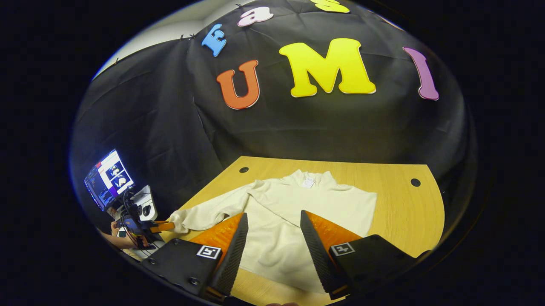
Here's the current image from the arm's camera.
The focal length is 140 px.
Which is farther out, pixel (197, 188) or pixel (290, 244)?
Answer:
pixel (197, 188)
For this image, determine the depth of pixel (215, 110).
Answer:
about 33.1 in
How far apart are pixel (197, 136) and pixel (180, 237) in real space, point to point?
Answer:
about 32.9 in
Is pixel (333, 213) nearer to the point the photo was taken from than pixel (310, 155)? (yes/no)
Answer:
yes
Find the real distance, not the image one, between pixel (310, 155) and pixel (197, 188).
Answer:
about 38.4 in
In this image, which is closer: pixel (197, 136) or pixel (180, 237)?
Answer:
pixel (180, 237)
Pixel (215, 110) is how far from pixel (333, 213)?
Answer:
about 37.2 in
